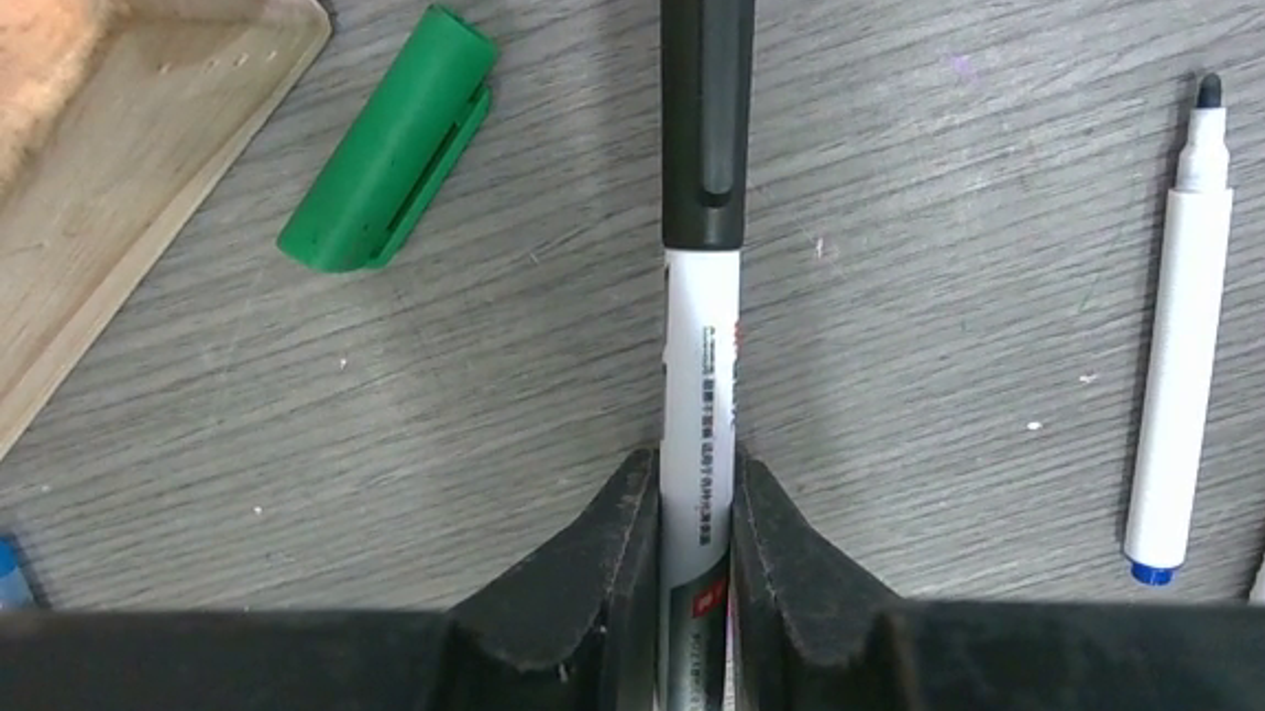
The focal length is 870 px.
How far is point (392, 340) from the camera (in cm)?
14.1
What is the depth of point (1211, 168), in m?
0.13
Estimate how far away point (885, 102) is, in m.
0.13
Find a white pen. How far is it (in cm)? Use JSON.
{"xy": [1200, 199], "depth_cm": 13.1}
